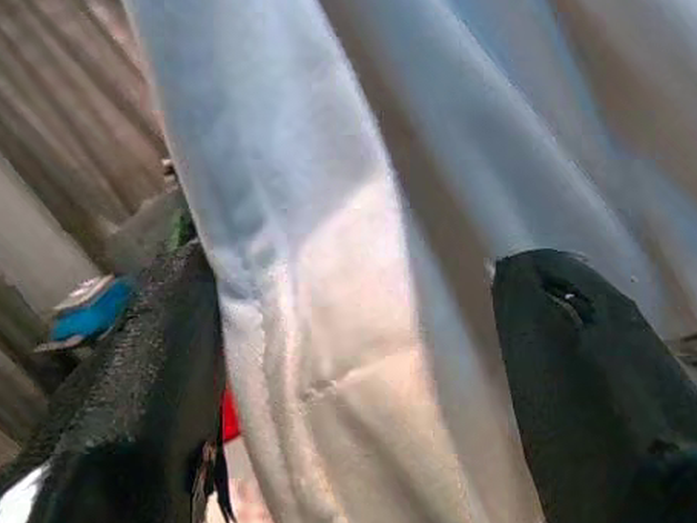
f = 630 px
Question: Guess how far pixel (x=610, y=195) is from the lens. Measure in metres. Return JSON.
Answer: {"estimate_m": 0.11}

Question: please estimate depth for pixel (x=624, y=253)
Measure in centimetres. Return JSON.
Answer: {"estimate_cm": 11}

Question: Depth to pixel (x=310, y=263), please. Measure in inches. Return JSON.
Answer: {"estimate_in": 4}

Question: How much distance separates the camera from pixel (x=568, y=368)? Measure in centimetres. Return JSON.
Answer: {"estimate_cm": 8}

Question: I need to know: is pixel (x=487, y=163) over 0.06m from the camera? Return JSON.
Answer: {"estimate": true}

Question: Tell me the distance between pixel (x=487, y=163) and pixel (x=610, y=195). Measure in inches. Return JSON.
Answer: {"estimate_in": 1}

